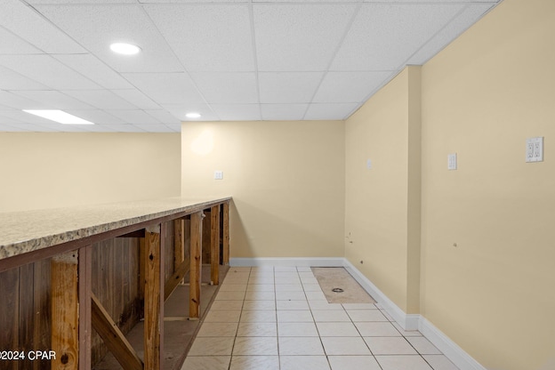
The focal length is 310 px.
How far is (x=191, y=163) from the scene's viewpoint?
4849 millimetres

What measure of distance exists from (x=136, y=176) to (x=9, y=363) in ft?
17.1

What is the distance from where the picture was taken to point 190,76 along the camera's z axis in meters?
2.90

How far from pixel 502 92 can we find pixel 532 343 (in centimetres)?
133

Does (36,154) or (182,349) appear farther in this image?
(36,154)

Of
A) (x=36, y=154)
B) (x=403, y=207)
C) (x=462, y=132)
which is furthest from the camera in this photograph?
(x=36, y=154)

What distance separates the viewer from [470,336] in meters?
2.02

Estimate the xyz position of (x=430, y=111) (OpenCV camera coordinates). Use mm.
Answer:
(1236, -595, 2508)

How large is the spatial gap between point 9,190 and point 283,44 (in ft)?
21.0

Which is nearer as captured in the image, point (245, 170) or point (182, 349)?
point (182, 349)

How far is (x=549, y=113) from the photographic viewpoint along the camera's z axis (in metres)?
1.46

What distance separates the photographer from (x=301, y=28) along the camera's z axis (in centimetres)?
204

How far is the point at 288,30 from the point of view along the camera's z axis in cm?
206

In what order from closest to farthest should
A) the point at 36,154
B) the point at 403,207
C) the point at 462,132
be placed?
the point at 462,132 → the point at 403,207 → the point at 36,154

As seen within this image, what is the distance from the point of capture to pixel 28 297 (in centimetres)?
123

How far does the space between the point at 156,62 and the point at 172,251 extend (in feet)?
6.28

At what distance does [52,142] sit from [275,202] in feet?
14.9

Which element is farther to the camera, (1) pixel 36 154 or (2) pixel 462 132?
(1) pixel 36 154

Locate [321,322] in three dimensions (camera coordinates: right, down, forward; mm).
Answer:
(400, 1251, 2823)

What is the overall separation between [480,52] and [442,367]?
2.08 m

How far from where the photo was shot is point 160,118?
4.77 meters

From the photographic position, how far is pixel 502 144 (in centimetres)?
175

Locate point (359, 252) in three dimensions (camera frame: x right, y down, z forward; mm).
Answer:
(1099, 898, 4146)
